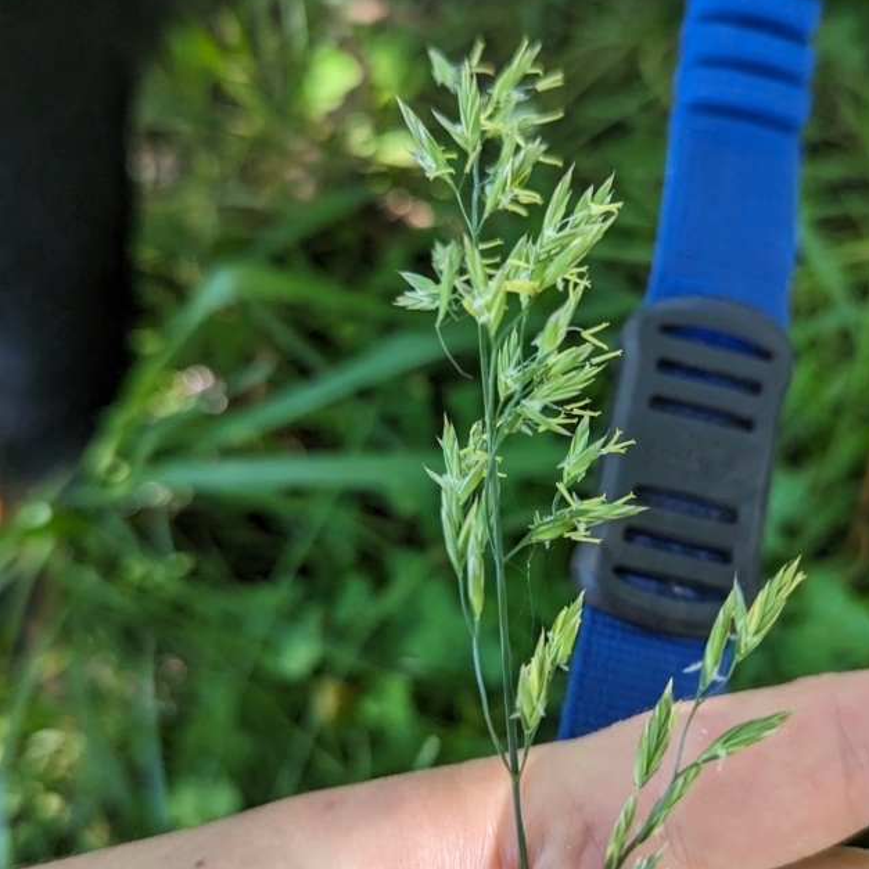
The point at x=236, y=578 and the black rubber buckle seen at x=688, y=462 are 12.7 centimeters apart.
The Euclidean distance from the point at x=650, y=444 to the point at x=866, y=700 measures 5.3 centimeters.
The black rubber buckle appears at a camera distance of 26.4 centimeters.
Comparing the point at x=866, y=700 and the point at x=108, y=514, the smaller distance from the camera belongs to the point at x=866, y=700.
